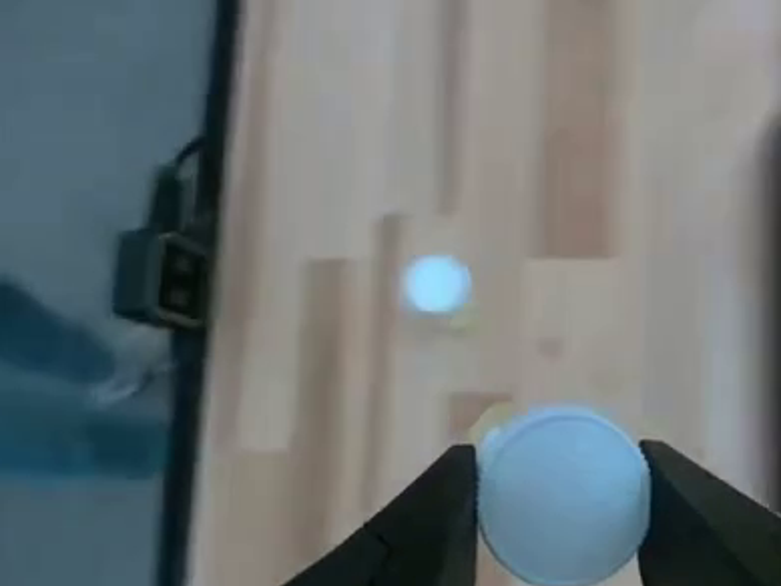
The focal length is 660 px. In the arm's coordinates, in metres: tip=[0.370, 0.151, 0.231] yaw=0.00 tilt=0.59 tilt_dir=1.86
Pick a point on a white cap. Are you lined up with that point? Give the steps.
White cap: pixel (563, 502)
Going straight down, the gripper lands at: (551, 474)
Offset right in the picture: about 0.003 m
Offset up in the picture: about -0.005 m
Picture right, in the arm's axes = (cos(yaw), sin(yaw)) = (cos(0.00), sin(0.00)) = (1.000, 0.000)
Picture up, in the arm's axes = (-sin(yaw), cos(yaw)) = (0.000, 1.000)
Move = offset right * picture right + offset up * picture up = 0.003 * (1.000, 0.000) + (-0.005) * (0.000, 1.000) = (0.003, -0.005) m
Target = tip + move = (0.370, 0.151) + (0.003, -0.005) = (0.373, 0.146) m
Distance to move = sqrt(0.003^2 + (-0.005)^2) = 0.006 m
Lined up (within 0.02 m)? 0.006 < 0.02, so yes
